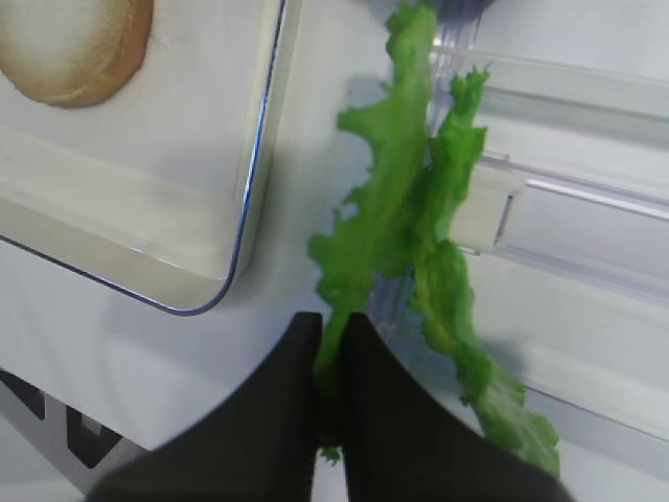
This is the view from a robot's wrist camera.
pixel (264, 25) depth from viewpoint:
21cm
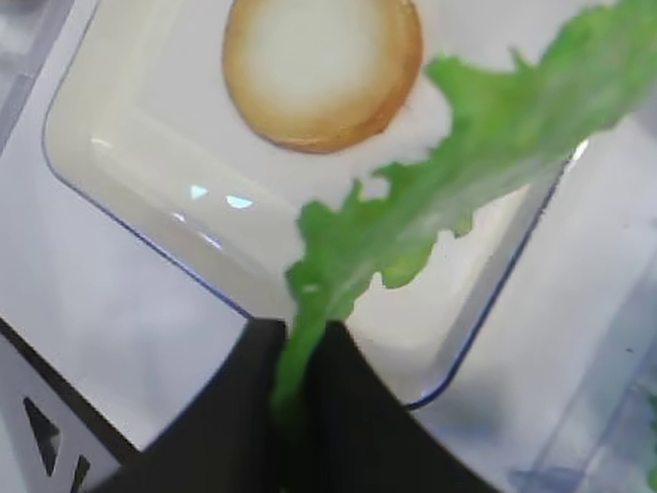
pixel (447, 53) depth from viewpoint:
31cm
